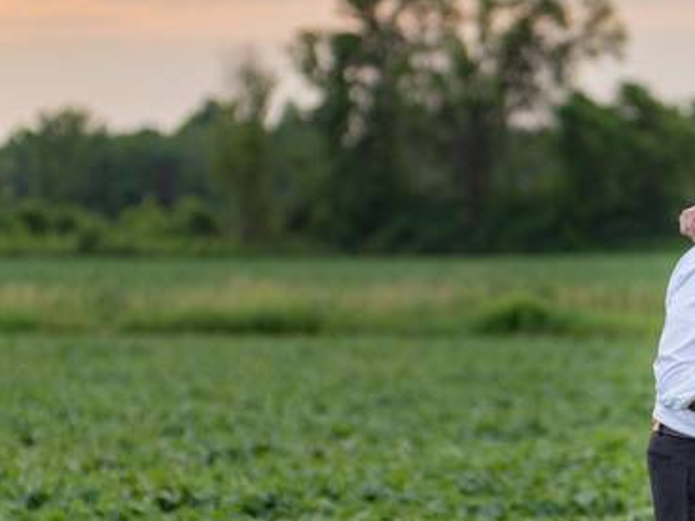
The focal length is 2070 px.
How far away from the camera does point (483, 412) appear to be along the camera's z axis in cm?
2640

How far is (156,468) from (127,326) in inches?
1235

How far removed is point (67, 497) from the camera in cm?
1709

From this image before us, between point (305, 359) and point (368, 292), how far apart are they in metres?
14.0

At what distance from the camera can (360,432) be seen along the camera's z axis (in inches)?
931

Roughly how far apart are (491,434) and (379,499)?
7.33 meters

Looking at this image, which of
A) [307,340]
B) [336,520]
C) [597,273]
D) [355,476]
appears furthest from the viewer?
[597,273]

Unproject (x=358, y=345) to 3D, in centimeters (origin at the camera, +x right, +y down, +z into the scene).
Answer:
(24, 177, 4281)

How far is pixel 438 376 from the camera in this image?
33.7 m

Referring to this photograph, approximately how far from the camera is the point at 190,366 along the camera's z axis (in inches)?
1405

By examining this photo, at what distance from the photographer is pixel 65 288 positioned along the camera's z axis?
55.6 meters

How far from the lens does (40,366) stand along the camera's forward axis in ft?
117

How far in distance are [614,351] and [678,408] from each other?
33009 millimetres

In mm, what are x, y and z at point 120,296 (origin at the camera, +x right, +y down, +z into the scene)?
(-5795, 922, 53018)

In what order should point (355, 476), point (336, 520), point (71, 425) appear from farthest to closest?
point (71, 425), point (355, 476), point (336, 520)

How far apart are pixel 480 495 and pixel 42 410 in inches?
416

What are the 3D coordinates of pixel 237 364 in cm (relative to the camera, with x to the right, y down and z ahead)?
(-192, 183, 3629)

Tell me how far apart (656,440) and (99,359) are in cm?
3073

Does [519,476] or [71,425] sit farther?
[71,425]

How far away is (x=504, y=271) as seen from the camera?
2998 inches

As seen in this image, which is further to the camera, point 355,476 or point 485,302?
point 485,302

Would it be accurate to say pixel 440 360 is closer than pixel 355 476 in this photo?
No

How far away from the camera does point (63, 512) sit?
15.6 meters
